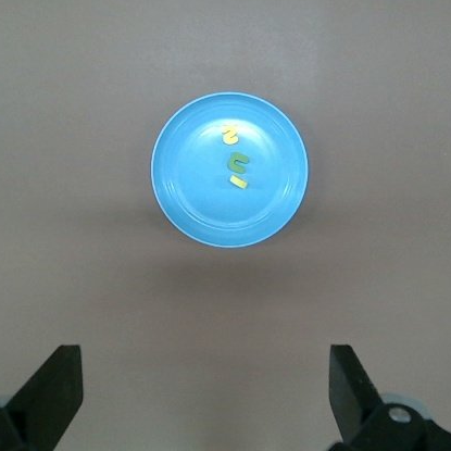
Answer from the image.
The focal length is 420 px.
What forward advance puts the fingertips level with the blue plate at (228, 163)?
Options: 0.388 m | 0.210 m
0.388 m

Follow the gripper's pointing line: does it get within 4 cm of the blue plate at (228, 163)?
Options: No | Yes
No

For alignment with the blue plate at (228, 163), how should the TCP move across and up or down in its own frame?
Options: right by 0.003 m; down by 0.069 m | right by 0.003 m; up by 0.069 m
right by 0.003 m; up by 0.069 m

